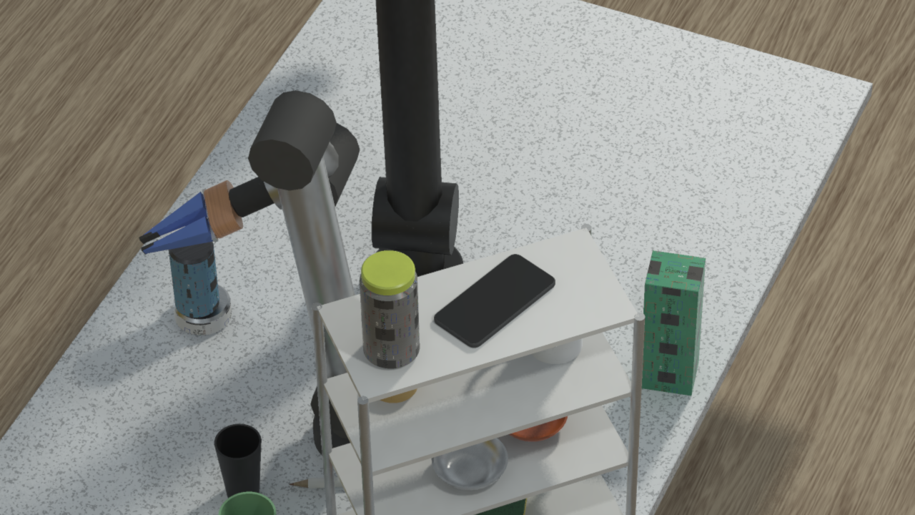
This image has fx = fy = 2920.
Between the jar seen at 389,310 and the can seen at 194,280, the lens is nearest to the jar.
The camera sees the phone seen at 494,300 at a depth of 3.76 m.
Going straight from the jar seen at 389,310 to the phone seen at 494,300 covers 0.20 m.
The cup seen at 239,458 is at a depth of 4.02 m.
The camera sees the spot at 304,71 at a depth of 4.73 m.
